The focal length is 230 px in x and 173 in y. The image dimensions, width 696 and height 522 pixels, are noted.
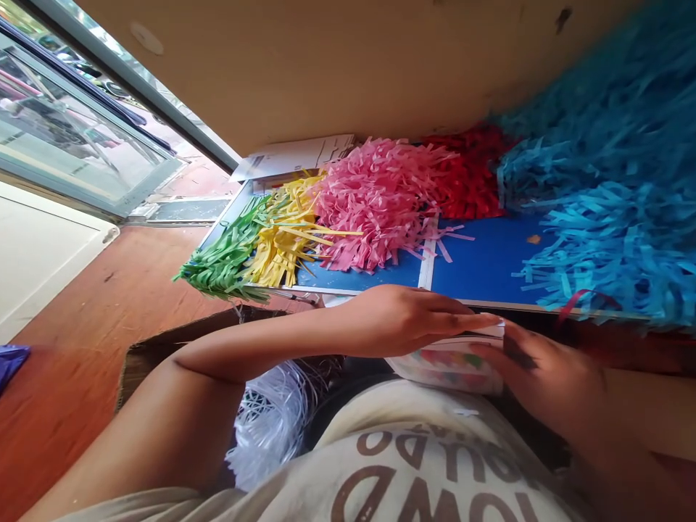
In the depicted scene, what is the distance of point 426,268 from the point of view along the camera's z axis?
1.315ft

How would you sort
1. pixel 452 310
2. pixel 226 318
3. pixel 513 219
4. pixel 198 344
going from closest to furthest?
1. pixel 452 310
2. pixel 198 344
3. pixel 513 219
4. pixel 226 318

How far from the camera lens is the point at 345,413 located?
371mm

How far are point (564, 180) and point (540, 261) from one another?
20.4 centimetres

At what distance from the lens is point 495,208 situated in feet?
1.316

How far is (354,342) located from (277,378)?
429 millimetres

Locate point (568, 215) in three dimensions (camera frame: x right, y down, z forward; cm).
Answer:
(36.8, -10.0, 32.8)

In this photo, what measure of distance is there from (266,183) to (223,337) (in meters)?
0.621

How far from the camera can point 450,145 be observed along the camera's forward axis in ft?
1.668

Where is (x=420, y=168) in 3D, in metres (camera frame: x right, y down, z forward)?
(0.152, -0.253, 0.454)

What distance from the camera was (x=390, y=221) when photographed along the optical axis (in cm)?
45.0

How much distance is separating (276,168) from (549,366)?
0.795m

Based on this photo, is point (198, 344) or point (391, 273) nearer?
point (198, 344)

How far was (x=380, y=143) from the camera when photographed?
1.531 ft

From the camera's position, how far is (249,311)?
0.628 m

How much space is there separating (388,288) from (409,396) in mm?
278

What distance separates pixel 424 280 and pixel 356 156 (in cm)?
37.9

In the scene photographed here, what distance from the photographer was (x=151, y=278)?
1496 millimetres

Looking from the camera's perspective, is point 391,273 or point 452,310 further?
point 391,273

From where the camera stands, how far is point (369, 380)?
1.338 feet

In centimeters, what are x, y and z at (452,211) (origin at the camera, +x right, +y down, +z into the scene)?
(21.6, -13.6, 44.3)

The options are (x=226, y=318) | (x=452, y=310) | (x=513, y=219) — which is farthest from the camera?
(x=226, y=318)
